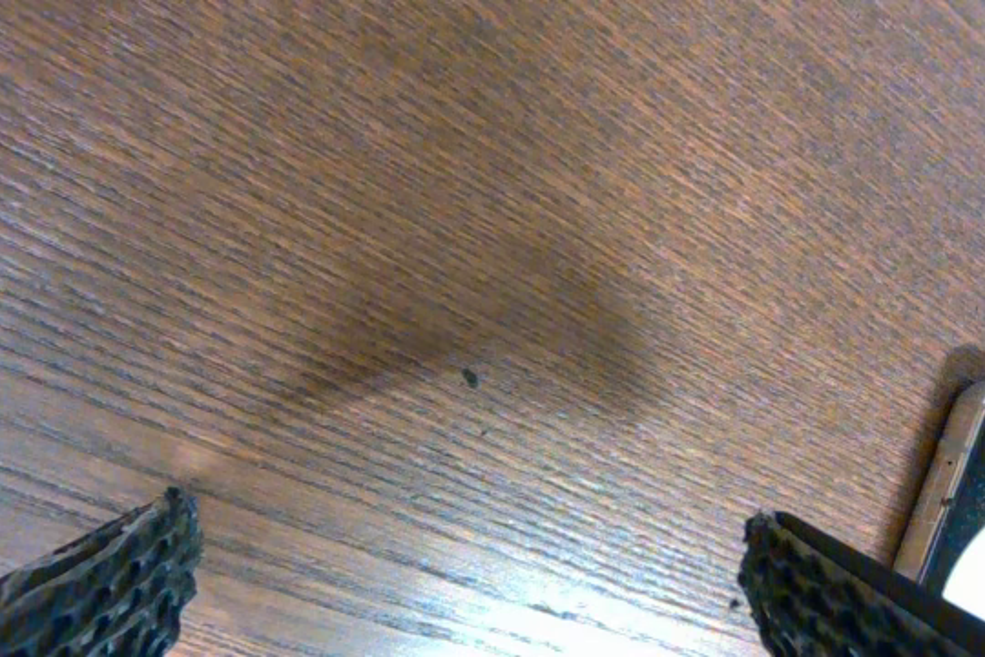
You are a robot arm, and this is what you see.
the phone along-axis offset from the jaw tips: 2.7 cm
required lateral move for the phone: right
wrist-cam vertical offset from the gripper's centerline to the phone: 3.3 cm down
